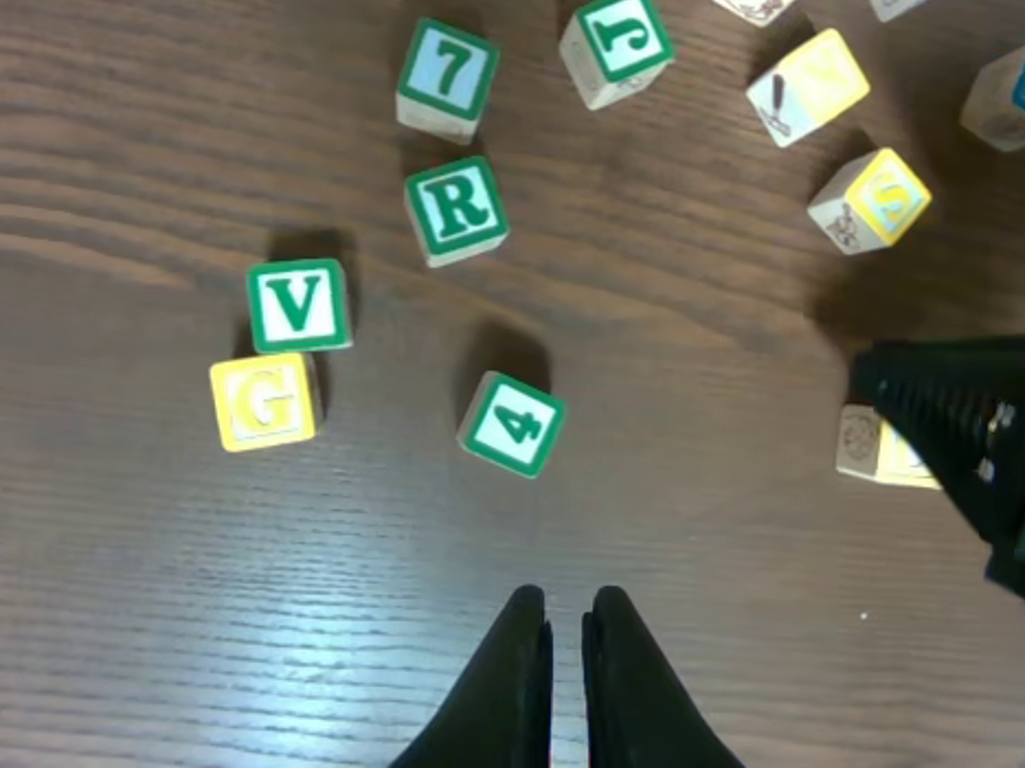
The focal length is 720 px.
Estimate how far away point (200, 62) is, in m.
0.262
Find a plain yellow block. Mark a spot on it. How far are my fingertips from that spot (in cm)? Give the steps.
Where the fingertips would meet: at (555, 626), depth ≈ 9.5 cm
Plain yellow block: at (262, 387), depth ≈ 24.0 cm
Ahead = object depth − fingertip depth = 24.0 − 9.5 = 14.5 cm
Right of the fingertips ≈ -10.0 cm
Down from the fingertips ≈ -2.9 cm
Total distance = √(ahead² + right² + down²) = √(14.5² + (-10.0)² + (-2.9)²) = 17.9 cm
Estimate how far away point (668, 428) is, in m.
0.303
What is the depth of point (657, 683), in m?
0.066
